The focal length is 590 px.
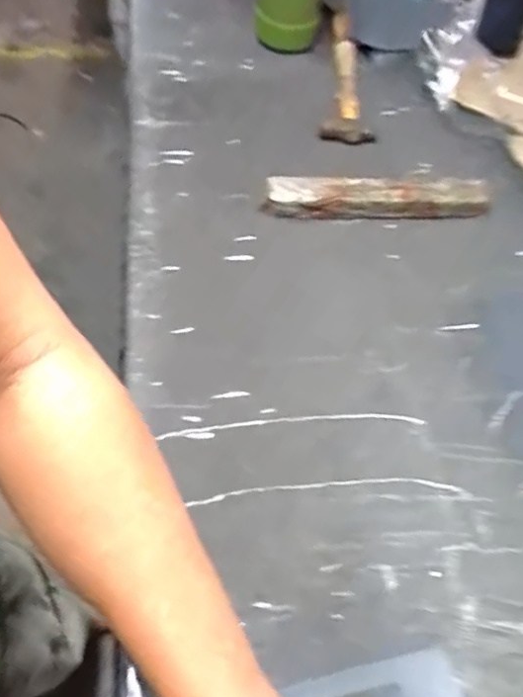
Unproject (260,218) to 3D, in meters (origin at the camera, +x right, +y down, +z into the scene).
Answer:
(-0.001, -0.146, 0.669)

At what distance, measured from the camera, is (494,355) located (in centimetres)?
59.7

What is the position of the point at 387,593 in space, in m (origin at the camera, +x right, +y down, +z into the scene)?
(0.095, 0.186, 0.449)

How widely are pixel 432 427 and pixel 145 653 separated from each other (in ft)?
1.14

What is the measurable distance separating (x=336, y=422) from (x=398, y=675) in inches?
7.92

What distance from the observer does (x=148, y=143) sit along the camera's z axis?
763 millimetres

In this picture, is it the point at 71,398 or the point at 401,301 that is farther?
the point at 401,301

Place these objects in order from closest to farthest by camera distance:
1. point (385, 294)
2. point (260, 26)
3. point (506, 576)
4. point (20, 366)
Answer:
point (20, 366) < point (506, 576) < point (385, 294) < point (260, 26)

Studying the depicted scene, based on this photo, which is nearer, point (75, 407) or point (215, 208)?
point (75, 407)

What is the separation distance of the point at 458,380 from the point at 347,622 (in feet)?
0.85

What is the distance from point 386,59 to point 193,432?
775 millimetres

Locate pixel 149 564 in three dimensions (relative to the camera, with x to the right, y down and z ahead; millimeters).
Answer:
(-53, 103, 282)

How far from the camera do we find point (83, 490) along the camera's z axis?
11.04 inches

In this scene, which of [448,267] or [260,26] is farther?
[260,26]

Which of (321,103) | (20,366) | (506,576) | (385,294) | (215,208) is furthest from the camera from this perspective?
(321,103)

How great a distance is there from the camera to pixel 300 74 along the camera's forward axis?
89.2 centimetres

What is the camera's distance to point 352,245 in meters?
0.68

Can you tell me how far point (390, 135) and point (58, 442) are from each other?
0.68 metres

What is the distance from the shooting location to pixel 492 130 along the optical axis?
0.84 metres

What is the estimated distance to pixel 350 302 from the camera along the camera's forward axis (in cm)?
61.0

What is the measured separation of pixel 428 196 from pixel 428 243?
7.1 centimetres

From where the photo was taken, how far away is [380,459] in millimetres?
514

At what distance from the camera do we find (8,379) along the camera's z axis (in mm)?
276
